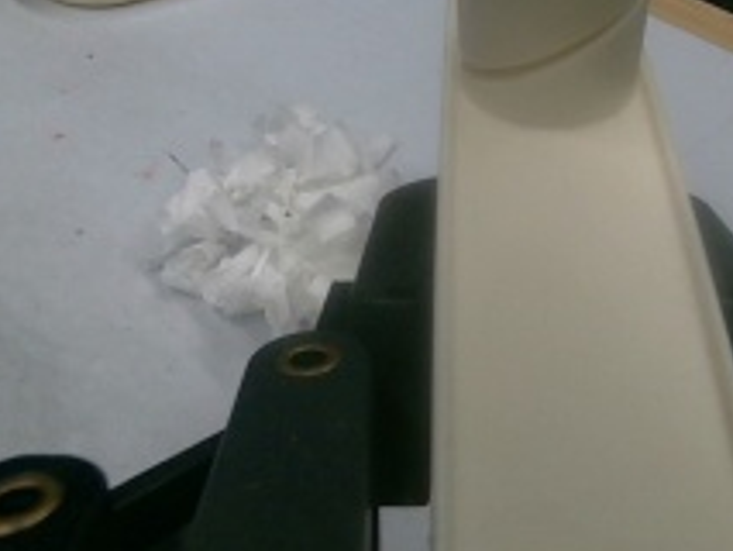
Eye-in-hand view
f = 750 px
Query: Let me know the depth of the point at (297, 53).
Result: 14.5 in.
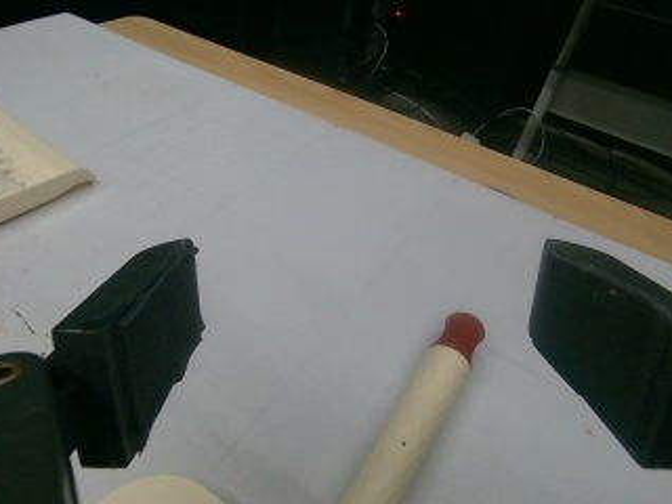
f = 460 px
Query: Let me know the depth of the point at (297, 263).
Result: 11.3 in.
